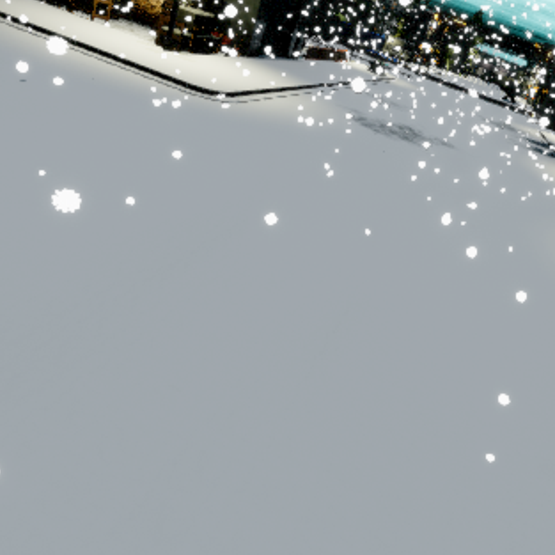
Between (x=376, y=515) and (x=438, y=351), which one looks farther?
(x=438, y=351)

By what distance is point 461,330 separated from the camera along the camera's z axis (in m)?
9.20

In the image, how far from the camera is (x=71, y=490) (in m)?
5.10

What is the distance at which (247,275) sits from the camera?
9.05 metres

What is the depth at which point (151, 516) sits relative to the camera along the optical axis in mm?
5010

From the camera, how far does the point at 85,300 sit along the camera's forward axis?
746 cm

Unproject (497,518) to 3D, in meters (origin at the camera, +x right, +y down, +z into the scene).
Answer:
(2.26, 2.44, 5.71)

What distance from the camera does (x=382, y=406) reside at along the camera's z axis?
22.7 feet

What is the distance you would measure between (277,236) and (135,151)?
13.7 ft

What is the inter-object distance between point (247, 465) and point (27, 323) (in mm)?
2924

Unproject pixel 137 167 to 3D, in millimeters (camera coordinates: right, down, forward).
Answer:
(-2680, -2254, 11996)

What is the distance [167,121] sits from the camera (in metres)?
15.8

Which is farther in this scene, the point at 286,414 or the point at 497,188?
the point at 497,188

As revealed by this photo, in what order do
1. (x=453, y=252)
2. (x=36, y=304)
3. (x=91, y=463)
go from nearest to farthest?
1. (x=91, y=463)
2. (x=36, y=304)
3. (x=453, y=252)

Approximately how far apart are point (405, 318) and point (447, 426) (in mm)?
2520

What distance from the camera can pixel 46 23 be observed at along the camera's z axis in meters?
22.0

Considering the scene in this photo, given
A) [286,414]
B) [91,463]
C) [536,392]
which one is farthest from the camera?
[536,392]

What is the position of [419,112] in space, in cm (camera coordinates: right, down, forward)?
(934, -1086, 3542)

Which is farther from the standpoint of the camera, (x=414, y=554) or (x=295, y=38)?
(x=295, y=38)

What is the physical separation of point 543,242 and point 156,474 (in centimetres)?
1373

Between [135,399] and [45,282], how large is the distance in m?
2.32

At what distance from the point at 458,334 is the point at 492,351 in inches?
23.8

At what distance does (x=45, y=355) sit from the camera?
6447 mm
